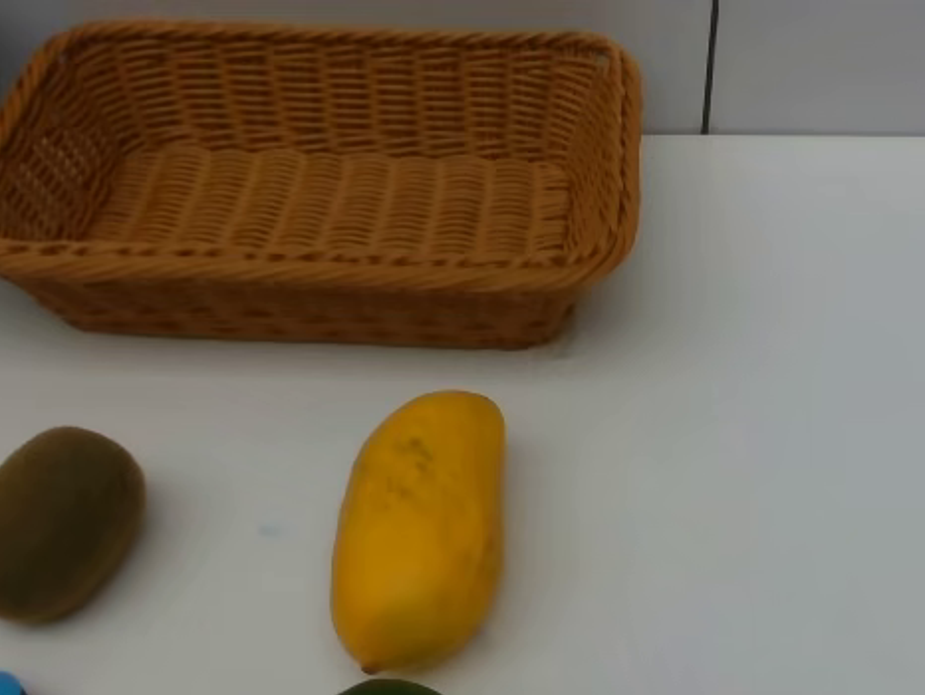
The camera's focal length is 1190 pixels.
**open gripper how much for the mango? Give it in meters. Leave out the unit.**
0.058

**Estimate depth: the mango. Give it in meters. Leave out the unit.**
0.406

